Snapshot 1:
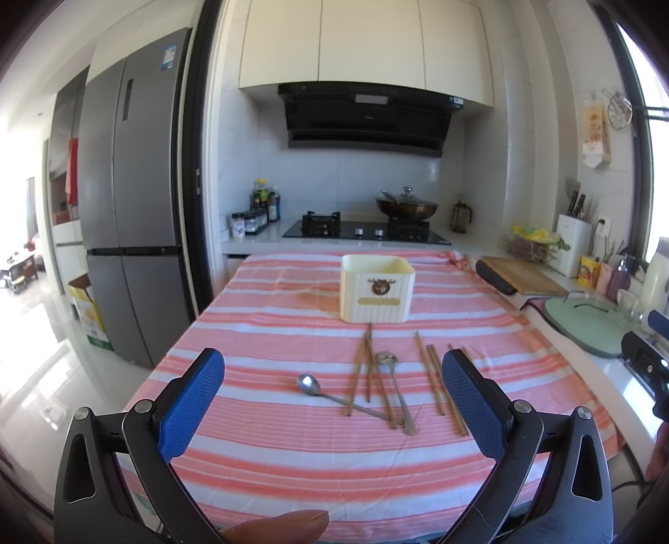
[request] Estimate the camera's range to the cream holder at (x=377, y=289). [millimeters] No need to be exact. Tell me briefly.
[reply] Roughly 545 mm from the viewpoint.
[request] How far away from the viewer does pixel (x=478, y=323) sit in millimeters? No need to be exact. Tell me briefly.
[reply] Looks like 566 mm.
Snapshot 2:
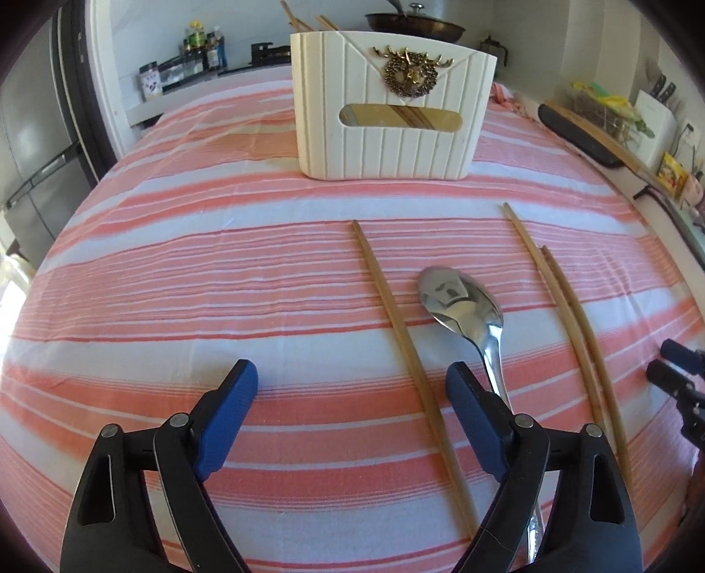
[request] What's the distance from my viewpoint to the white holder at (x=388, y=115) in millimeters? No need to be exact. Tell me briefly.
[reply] About 167 mm from the camera.
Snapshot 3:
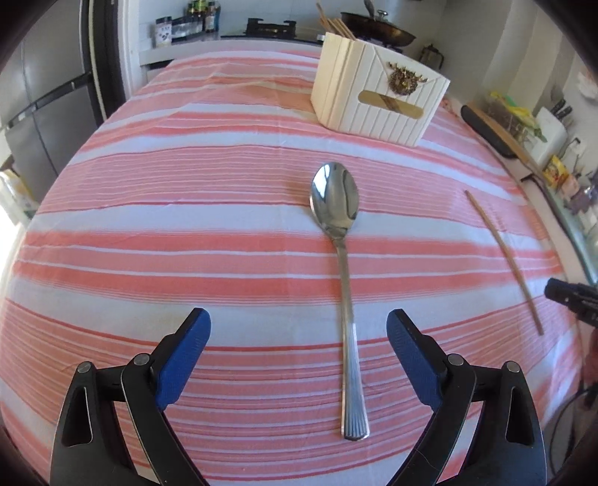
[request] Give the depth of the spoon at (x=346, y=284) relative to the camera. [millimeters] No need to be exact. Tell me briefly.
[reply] 150 mm or so.
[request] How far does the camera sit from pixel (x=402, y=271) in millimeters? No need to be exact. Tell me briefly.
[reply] About 163 mm.
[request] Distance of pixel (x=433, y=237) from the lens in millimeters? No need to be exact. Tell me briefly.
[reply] Close to 190 mm.
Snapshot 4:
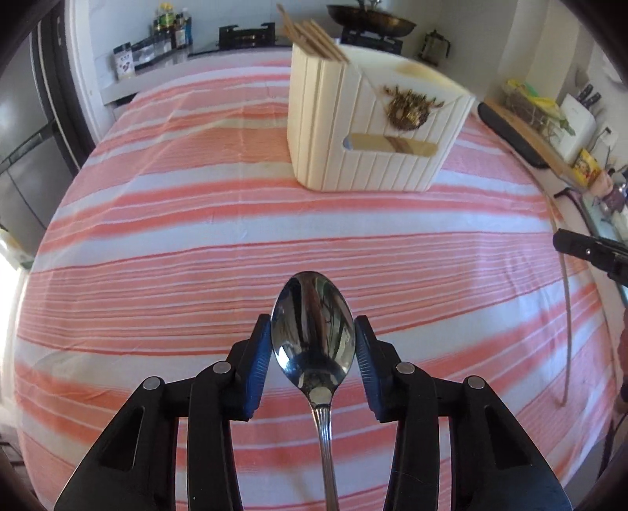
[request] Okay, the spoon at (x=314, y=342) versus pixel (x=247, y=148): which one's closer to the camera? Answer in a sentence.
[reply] The spoon at (x=314, y=342) is the nearer one.
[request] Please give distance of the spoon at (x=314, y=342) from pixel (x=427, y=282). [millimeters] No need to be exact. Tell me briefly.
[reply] Somewhere around 128 mm.
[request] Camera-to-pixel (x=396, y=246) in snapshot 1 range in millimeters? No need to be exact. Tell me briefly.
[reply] Looks like 1004 mm.
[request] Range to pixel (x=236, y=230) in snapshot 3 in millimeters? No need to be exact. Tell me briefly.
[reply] Approximately 159 mm.
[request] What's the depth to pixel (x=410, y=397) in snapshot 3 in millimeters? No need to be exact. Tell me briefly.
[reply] Depth: 110 mm.
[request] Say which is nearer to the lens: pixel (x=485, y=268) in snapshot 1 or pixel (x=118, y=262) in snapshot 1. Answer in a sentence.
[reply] Pixel (x=485, y=268) in snapshot 1 is the nearer one.
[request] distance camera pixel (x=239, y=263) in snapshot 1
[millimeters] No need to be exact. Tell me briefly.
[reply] About 1048 mm.
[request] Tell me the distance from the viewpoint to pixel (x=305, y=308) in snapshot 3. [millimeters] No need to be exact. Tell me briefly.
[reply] Approximately 136 mm.
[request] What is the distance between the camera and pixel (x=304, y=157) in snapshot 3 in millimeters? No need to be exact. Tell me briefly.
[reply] Approximately 219 mm.
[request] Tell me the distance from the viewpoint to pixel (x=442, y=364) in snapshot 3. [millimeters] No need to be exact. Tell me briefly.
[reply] Around 63 mm.
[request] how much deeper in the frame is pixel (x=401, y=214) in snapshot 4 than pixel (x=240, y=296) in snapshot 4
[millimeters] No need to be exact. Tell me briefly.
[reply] 57 mm more distance.
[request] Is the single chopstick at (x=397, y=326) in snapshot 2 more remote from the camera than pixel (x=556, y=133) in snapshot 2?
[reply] no
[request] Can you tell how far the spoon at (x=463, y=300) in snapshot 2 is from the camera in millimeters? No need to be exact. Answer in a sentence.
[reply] The spoon at (x=463, y=300) in snapshot 2 sits about 130 mm away.
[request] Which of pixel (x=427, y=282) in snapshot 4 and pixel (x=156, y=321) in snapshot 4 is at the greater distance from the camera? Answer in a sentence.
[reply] I think pixel (x=427, y=282) in snapshot 4.
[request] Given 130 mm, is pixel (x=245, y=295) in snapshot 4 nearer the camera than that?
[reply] no
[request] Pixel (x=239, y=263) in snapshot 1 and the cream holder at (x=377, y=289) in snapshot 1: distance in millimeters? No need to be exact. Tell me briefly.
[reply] Straight line: 708 mm.
